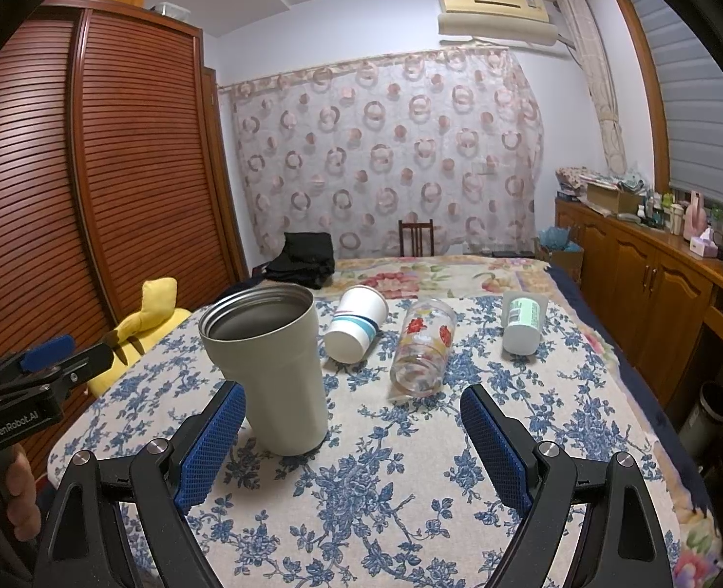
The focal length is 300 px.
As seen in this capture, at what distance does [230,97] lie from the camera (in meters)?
1.86

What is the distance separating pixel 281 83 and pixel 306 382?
7.715 feet

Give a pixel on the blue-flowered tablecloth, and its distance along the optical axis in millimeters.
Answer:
(386, 492), 195 millimeters

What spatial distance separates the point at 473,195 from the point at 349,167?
2.956 feet

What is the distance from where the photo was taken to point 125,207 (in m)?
0.75

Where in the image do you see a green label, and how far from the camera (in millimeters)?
(525, 311), 322 millimeters

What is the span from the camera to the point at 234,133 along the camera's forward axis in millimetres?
1990

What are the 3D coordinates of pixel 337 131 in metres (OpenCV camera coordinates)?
(-0.165, -1.160, 1.915)

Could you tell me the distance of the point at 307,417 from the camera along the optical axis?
0.22m

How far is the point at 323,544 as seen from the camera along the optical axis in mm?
156

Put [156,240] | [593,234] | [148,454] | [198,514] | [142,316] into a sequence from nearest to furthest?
[148,454] → [198,514] → [142,316] → [156,240] → [593,234]

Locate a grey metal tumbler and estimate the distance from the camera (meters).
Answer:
(274, 370), 0.186 meters

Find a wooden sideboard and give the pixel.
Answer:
(654, 291)

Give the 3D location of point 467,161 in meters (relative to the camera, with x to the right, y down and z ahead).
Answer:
(0.736, -0.922, 1.846)

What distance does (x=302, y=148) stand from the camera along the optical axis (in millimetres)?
1995

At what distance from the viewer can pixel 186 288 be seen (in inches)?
42.51

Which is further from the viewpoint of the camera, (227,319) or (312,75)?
(312,75)

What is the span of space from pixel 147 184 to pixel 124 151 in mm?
168

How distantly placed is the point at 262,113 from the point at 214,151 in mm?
967

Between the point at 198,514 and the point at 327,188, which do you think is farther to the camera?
the point at 327,188

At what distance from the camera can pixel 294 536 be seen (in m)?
0.16
